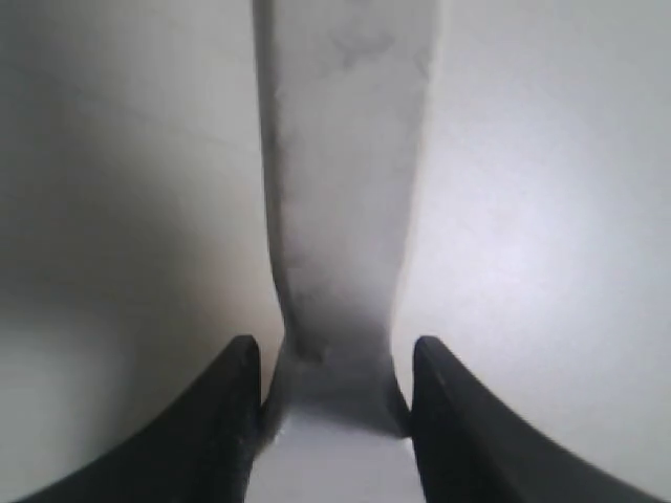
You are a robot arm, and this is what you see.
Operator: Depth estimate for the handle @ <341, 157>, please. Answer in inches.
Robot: 3.3 inches
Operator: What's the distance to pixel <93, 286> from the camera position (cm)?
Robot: 12.2 centimeters
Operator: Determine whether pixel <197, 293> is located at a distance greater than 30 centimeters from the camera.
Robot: nope
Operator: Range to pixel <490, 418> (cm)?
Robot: 8.3 centimeters
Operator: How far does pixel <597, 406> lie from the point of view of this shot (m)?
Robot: 0.242 meters
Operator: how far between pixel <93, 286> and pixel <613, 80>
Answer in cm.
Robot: 16.5 centimeters
